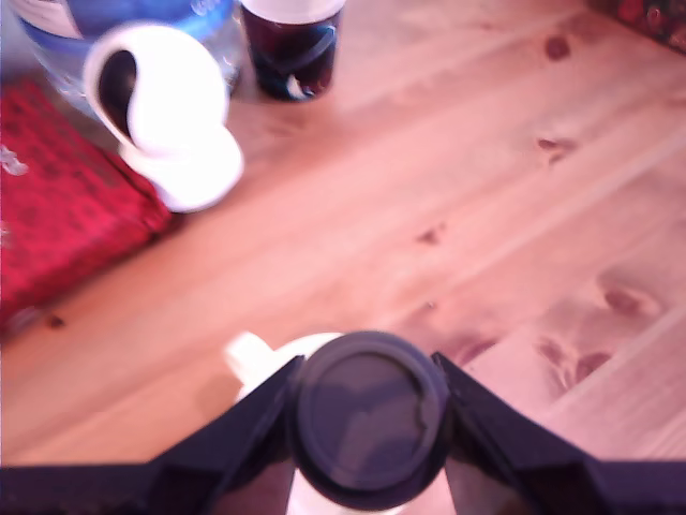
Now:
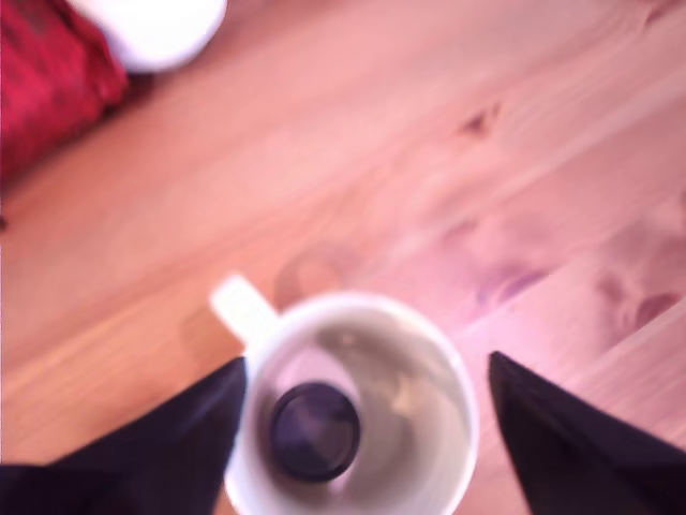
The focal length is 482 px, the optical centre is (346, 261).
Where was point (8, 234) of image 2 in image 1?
[62, 330]
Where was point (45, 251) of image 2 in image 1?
[93, 341]
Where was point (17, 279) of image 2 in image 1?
[69, 363]
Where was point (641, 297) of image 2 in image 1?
[578, 357]
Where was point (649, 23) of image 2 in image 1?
[551, 163]
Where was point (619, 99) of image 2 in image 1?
[535, 213]
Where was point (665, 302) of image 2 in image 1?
[598, 359]
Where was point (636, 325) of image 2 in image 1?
[577, 379]
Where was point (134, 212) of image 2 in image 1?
[166, 310]
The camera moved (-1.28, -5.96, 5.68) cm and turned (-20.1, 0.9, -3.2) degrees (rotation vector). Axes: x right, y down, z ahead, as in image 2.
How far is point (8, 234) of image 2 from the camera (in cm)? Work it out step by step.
In image 1: (62, 330)
Lens distortion: small
Without the rotation = (62, 330) rotated by (20.1, -0.9, 3.2) degrees = (48, 142)
Parallax in y = 142 - 234 = -92 px
Pixels from centre = 142 - 261 = -119 px
Depth = (focal length * move down - pixels from centre * move ahead) / parallax = (482 * (-5.96) - (-119) * 5.68) / (-92) = (-2872.72 - (-675.92)) / (-92) = -2196.8 / (-92) = 23.9 cm
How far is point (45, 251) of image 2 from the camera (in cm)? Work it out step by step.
In image 1: (93, 341)
Lens distortion: small
Without the rotation = (93, 341) rotated by (20.1, -0.9, 3.2) degrees = (82, 155)
Parallax in y = 155 - 251 = -96 px
Pixels from centre = 155 - 261 = -106 px
Depth = (focal length * move down - pixels from centre * move ahead) / parallax = (482 * (-5.96) - (-106) * 5.68) / (-96) = (-2872.72 - (-602.08)) / (-96) = -2270.64 / (-96) = 23.7 cm
